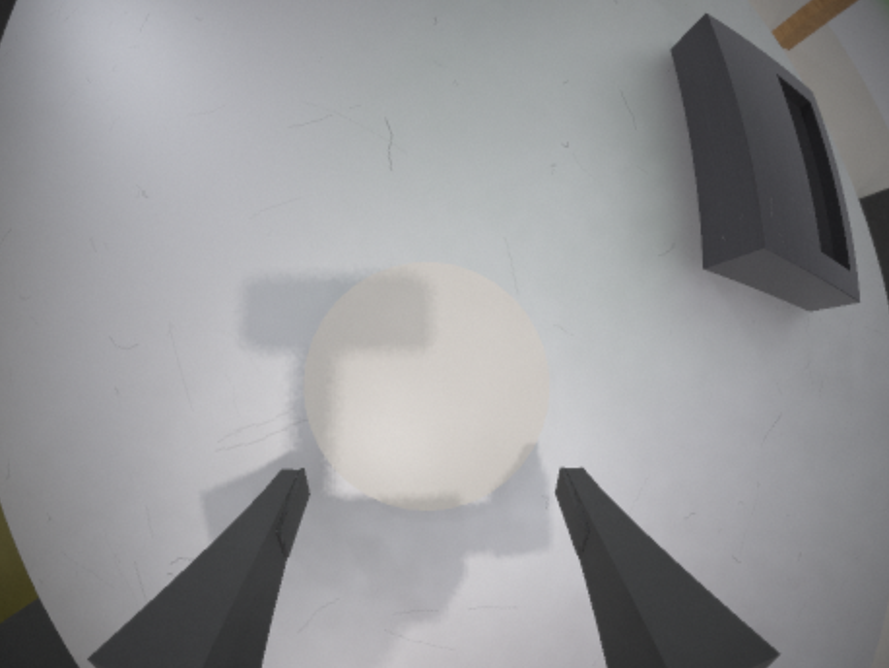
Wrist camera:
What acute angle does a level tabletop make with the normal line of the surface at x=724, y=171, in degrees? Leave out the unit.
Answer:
0
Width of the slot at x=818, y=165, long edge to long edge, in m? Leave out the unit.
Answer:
0.039
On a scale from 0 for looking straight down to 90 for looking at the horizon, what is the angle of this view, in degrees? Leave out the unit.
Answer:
13
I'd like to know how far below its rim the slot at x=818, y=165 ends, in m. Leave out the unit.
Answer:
0.011
